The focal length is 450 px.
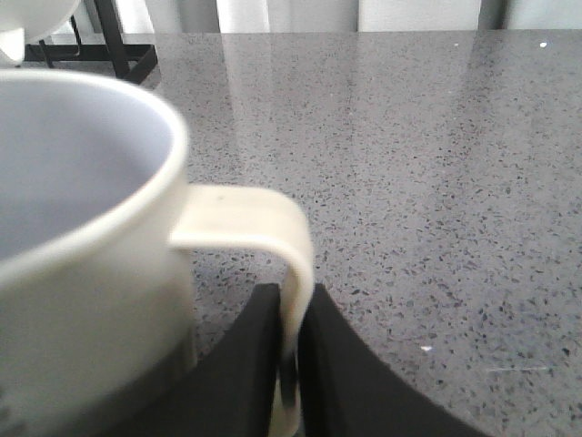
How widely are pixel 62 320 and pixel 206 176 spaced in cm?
18.5

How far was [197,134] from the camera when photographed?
285mm

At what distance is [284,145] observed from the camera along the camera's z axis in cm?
27.0

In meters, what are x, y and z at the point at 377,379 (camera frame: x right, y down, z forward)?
(0.014, 0.027, 0.072)

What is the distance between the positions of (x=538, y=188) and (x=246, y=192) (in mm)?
190

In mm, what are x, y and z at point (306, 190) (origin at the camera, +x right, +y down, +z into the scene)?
(10, -9, 232)

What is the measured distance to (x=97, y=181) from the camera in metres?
0.112

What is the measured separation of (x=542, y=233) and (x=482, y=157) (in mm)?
64

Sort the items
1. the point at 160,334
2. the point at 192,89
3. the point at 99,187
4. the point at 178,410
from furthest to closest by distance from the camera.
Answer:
the point at 192,89, the point at 99,187, the point at 160,334, the point at 178,410

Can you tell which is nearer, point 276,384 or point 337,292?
point 276,384

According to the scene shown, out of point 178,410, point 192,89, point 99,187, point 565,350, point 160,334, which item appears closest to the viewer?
point 178,410

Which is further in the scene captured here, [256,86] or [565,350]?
[256,86]

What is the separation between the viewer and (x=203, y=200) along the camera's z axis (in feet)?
0.279

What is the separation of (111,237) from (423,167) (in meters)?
0.207

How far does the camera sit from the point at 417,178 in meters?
0.236

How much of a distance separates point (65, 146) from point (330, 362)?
80 mm

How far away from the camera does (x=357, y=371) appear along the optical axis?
7.4 centimetres

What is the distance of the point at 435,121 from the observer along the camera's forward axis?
283 mm

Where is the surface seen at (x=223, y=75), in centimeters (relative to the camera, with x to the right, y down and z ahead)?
(-5.2, -10.6, 36.0)

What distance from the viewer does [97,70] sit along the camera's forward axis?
362 millimetres

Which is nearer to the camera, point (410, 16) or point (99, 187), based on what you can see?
point (99, 187)

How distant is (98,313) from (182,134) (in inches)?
1.49

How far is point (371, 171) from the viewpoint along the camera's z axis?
0.243m
